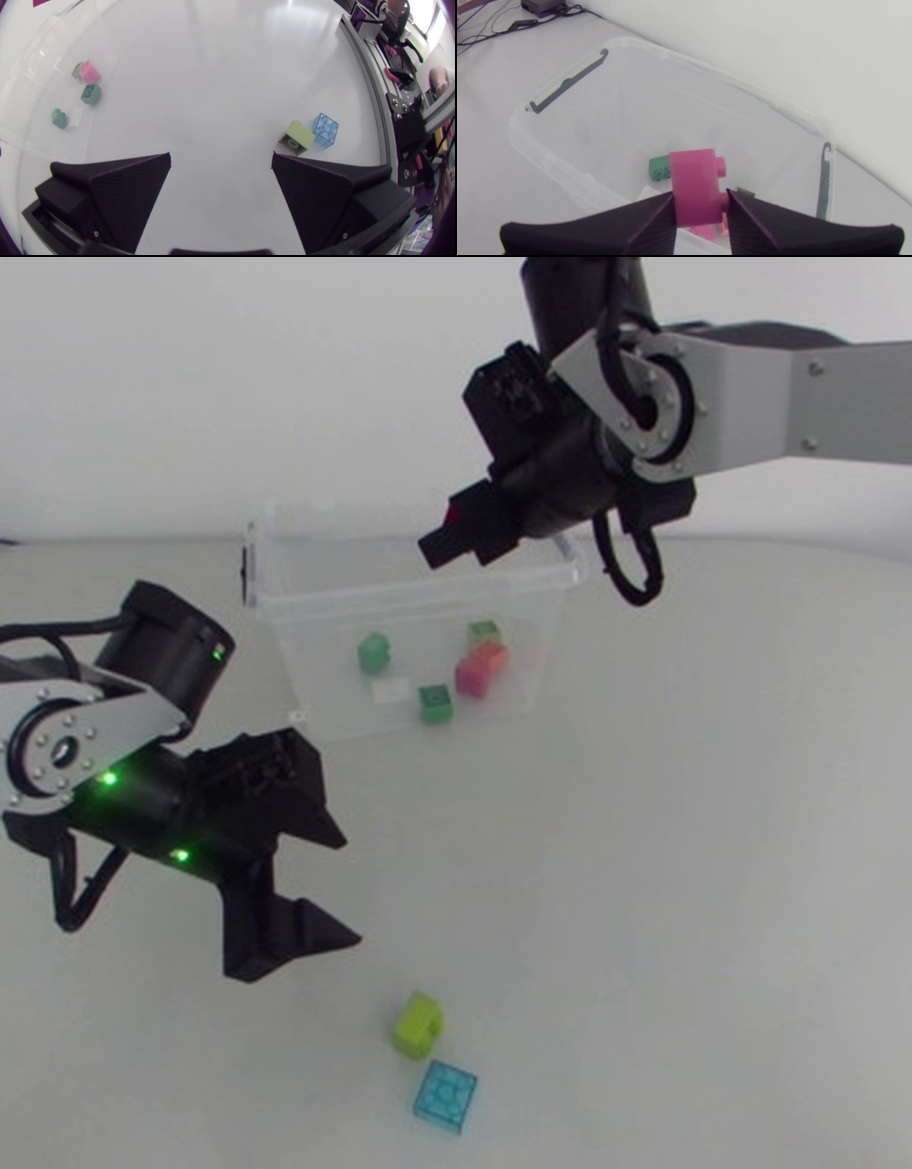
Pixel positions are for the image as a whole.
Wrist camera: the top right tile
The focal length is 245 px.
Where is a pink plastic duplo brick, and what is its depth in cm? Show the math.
Pixel: (698, 179)
Opposite edges: (695, 150), (703, 226)
Size in pixels = √((703 - 695)² + (226 - 150)²) = 76 px
True size ≈ 3.1 cm
Distance from the camera = focal length × true size / size in pixels = 245 × 3.1 / 76 = 10.0 cm
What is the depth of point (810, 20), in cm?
38.5
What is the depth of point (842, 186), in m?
0.417
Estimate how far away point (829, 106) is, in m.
0.458
